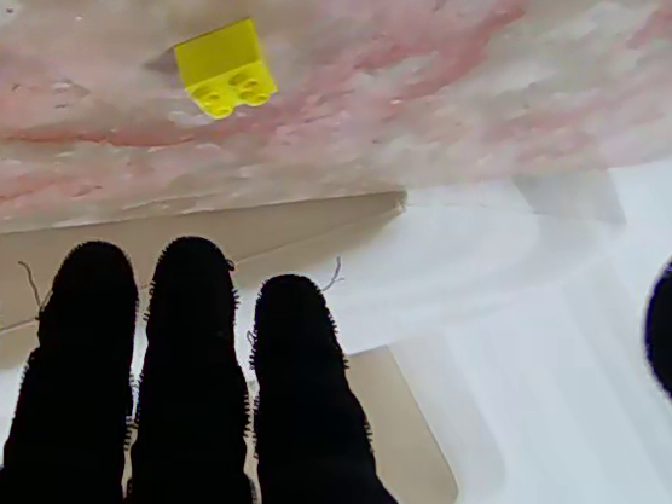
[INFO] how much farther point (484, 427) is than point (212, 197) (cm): 9.1
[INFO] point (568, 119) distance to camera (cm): 49.3
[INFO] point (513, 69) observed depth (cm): 37.7
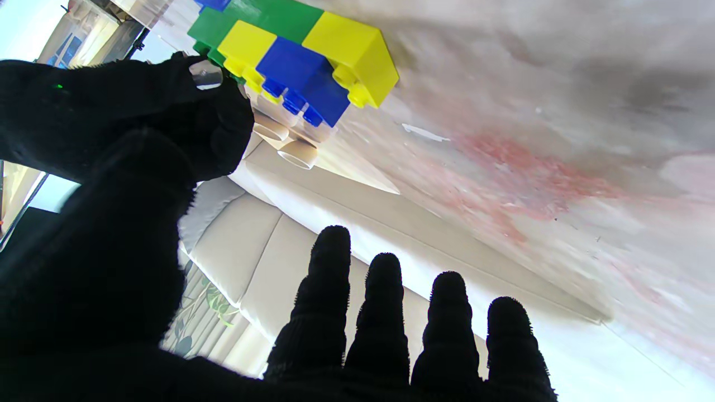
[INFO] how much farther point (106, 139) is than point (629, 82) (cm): 7.4
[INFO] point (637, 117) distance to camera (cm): 8.4
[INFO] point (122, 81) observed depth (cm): 14.1
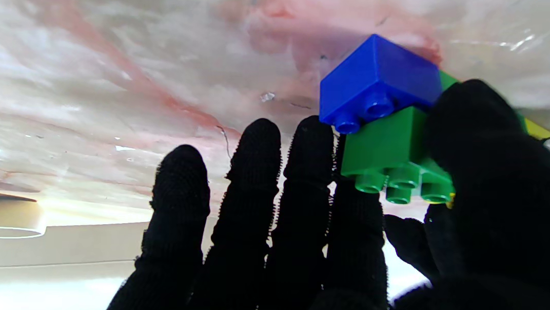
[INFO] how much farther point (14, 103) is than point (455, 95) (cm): 8.1
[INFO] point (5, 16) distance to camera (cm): 10.0
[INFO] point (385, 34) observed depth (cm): 8.8
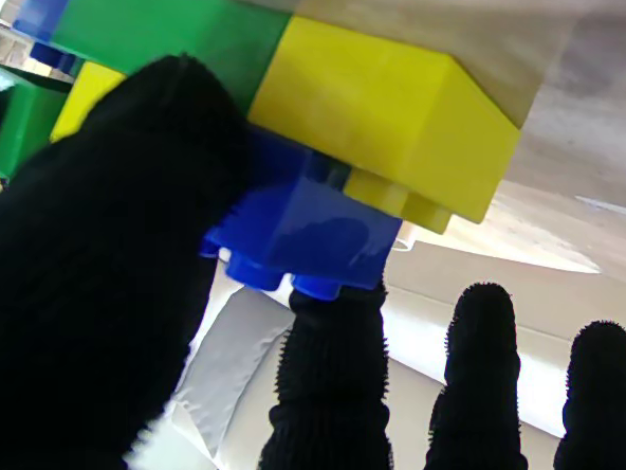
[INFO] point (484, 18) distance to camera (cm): 6.0
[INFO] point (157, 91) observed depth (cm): 8.2
